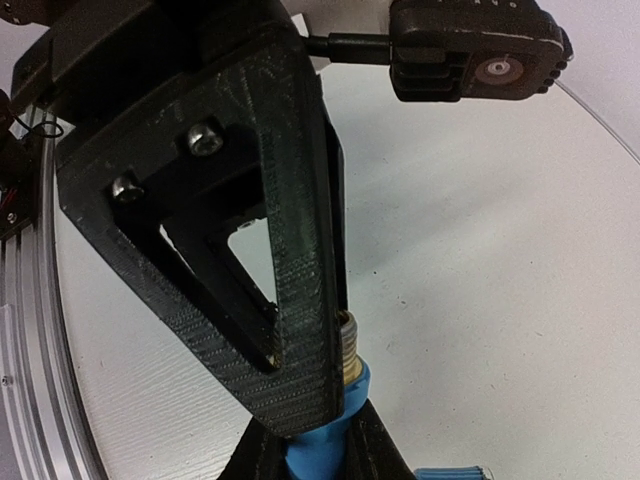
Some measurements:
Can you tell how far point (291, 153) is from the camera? Roughly 0.063 m.
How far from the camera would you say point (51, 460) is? 0.199 m, roughly.
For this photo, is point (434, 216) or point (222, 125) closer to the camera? Pretty sure it's point (222, 125).
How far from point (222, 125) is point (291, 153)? Estimated: 0.015 m.
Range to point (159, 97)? Maybe 0.062 m.
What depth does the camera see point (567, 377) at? 0.218 m.
